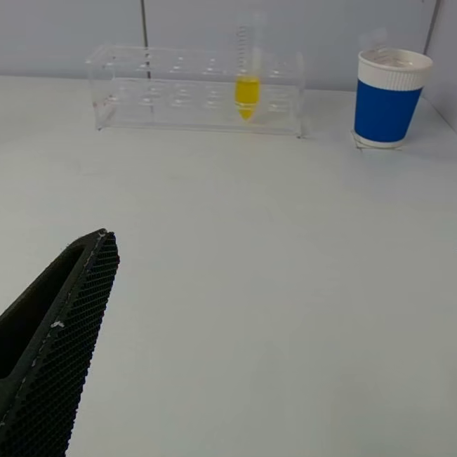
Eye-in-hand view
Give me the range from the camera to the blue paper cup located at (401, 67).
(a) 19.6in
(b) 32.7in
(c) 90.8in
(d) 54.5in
a

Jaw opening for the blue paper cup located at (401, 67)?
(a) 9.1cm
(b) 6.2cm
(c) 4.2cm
b

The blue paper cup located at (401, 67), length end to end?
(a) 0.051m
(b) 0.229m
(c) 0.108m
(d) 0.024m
c

